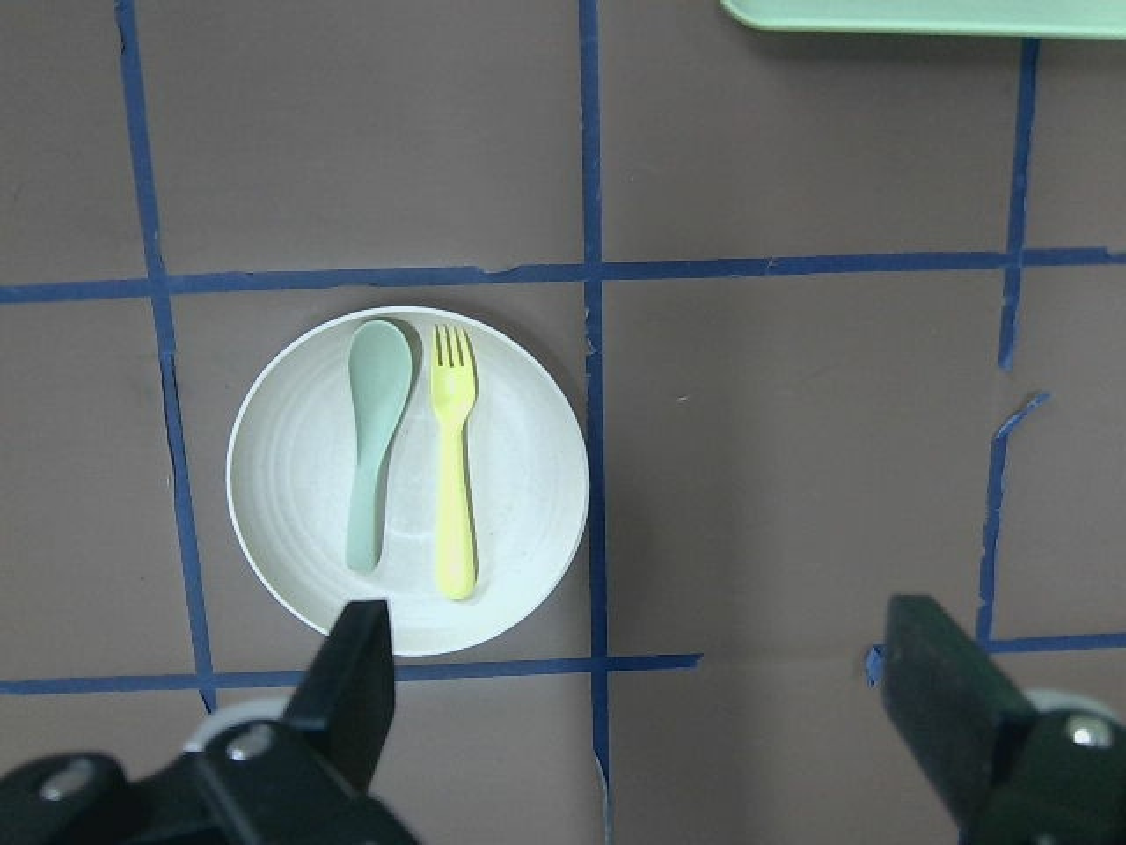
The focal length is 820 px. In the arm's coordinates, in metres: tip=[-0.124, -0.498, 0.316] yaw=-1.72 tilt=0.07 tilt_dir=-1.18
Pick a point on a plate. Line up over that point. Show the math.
Plate: pixel (519, 502)
Going straight down, the gripper lands at: (578, 392)
Gap right in the picture ≈ -0.035 m
Gap up in the picture ≈ -0.063 m
Picture right, in the arm's axes = (cos(yaw), sin(yaw)) = (cos(-1.72), sin(-1.72)) = (-0.149, -0.989)
Picture up, in the arm's axes = (-sin(yaw), cos(yaw)) = (0.989, -0.149)
Move = gap right × picture right + gap up × picture up = -0.035 × (-0.149, -0.989) + (-0.063) × (0.989, -0.149) = (-0.057, 0.044) m
Goal = tip + move = (-0.124, -0.498) + (-0.057, 0.044) = (-0.181, -0.454) m
Distance to move = √((-0.057)² + 0.044²) = 0.072 m
Lined up already (within 0.02 m)? 0.072 ≥ 0.02, so no
